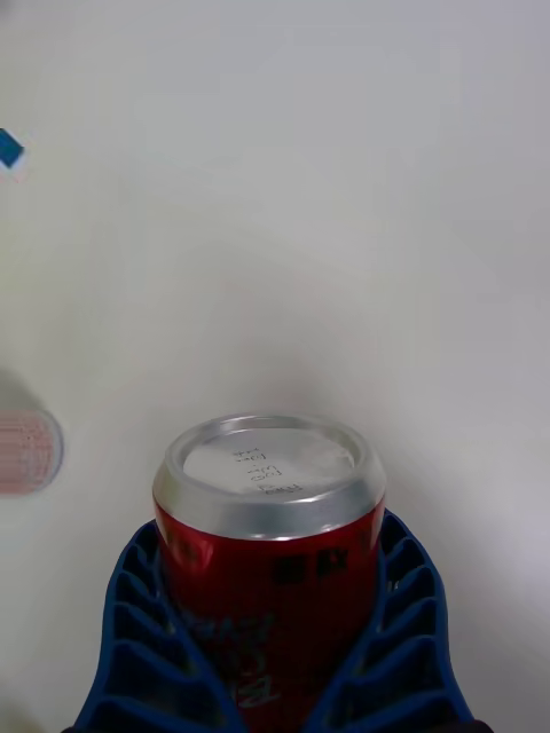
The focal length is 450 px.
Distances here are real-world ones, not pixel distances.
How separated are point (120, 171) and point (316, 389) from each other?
199mm

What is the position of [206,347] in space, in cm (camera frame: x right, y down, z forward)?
(-3.7, -1.1, 25.4)

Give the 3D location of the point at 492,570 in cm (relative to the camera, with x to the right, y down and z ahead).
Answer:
(9.5, 8.8, 19.3)

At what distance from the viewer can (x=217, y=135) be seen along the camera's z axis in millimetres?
279

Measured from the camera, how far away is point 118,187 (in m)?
0.295

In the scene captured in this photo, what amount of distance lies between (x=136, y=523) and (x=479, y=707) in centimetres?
18.1

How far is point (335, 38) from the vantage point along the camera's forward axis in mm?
267

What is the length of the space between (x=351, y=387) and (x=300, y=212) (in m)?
0.104

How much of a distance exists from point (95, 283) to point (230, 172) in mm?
110

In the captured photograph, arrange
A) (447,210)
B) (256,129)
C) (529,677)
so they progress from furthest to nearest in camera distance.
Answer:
(256,129) > (447,210) > (529,677)

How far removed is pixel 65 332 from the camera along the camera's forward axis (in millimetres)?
285

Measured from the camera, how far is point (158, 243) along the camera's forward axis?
277 millimetres

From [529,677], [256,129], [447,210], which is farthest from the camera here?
[256,129]

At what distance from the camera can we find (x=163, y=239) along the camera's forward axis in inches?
10.88

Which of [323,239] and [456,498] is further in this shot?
[323,239]

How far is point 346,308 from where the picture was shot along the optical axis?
23.4cm

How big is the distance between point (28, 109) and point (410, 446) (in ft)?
1.188

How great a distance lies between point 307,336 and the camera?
0.238m

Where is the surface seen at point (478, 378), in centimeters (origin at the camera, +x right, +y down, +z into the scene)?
(9.6, 0.5, 20.9)

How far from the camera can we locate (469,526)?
7.84 inches

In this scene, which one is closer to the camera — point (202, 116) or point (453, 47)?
point (453, 47)

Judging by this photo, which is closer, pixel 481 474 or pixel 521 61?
pixel 481 474

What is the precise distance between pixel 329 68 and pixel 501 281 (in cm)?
16.4
